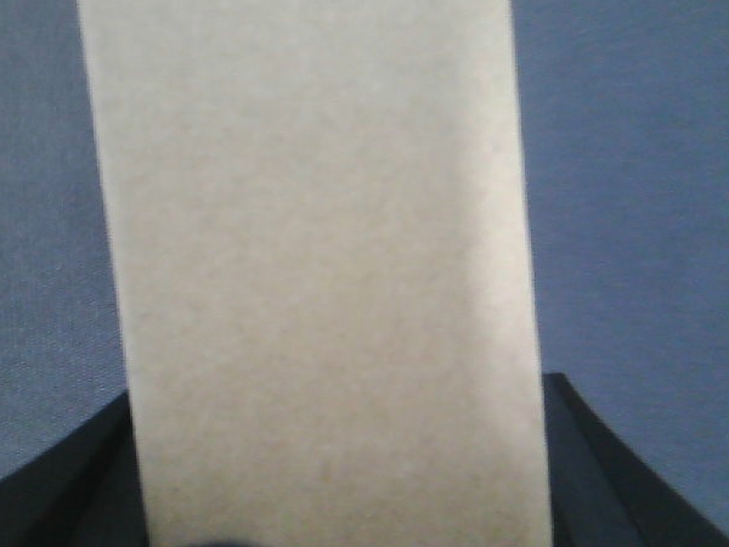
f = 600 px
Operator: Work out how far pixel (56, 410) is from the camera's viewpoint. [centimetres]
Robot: Roughly 26.2 centimetres from the viewpoint.
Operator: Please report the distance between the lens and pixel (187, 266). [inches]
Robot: It's about 2.9 inches away.
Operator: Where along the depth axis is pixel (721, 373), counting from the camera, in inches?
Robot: 10.8 inches or so.
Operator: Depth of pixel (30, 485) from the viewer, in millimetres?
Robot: I'd estimate 70 millimetres.
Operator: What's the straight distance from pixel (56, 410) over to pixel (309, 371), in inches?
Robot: Just about 9.1 inches.
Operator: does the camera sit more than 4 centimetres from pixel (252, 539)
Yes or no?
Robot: Yes.
